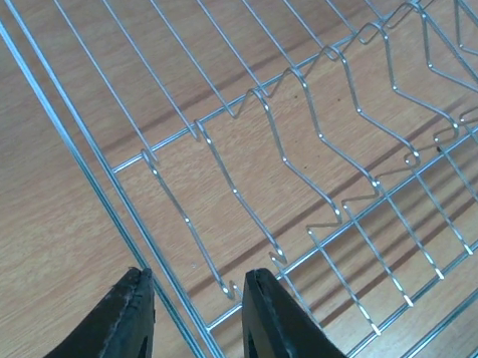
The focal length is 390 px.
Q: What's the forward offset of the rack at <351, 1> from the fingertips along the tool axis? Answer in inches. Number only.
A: 11.5
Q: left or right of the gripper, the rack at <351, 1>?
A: right
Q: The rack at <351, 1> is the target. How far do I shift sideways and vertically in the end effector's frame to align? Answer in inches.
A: right 5.1; up 1.6
